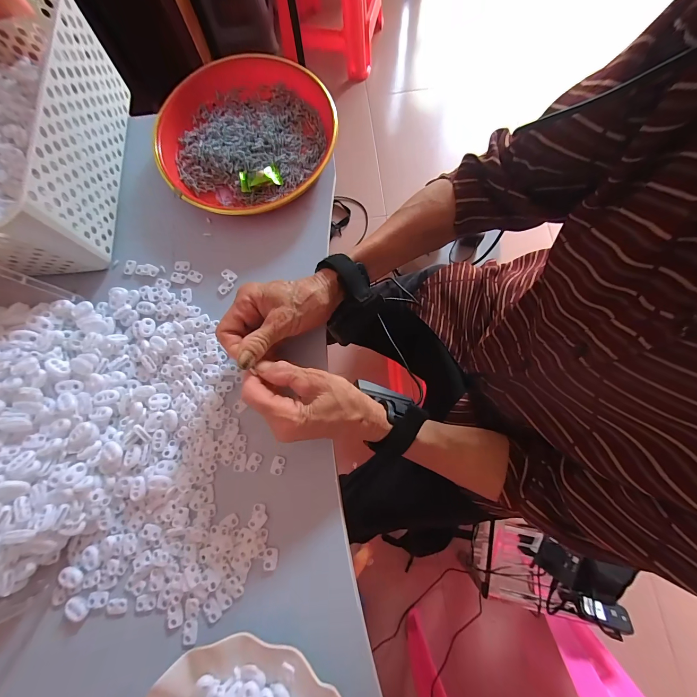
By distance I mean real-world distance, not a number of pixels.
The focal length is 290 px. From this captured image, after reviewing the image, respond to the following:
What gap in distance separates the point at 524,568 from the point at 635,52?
90.0 centimetres

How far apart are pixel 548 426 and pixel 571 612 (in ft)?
2.382

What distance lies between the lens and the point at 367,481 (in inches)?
21.11

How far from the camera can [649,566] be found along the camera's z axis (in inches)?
8.29

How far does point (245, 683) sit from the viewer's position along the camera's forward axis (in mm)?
239

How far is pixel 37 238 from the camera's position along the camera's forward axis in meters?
0.281

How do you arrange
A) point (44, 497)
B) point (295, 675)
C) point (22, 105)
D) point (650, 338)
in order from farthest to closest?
point (22, 105) > point (44, 497) > point (295, 675) > point (650, 338)

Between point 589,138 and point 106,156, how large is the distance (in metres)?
0.496

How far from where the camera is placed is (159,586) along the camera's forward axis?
0.277 meters

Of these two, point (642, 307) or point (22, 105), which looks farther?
point (22, 105)

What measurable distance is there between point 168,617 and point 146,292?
13.07 inches

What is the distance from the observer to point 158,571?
0.279 meters

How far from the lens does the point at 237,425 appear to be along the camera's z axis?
1.024 ft

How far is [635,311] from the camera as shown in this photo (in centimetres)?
19.6

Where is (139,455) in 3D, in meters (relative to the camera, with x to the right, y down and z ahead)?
(-0.213, 0.109, 0.299)

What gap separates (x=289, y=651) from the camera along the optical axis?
0.246 meters

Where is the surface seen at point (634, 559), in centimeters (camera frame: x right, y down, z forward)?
(21.2, 15.6, 21.8)

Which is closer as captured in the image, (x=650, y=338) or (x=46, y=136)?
(x=650, y=338)

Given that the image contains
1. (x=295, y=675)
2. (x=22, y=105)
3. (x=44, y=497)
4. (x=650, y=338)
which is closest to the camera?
(x=650, y=338)

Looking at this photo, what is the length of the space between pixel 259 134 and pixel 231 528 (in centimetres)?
45.6

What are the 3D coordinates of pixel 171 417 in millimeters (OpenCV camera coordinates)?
(-187, 73, 311)

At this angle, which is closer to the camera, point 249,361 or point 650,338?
point 650,338

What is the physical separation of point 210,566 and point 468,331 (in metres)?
0.431
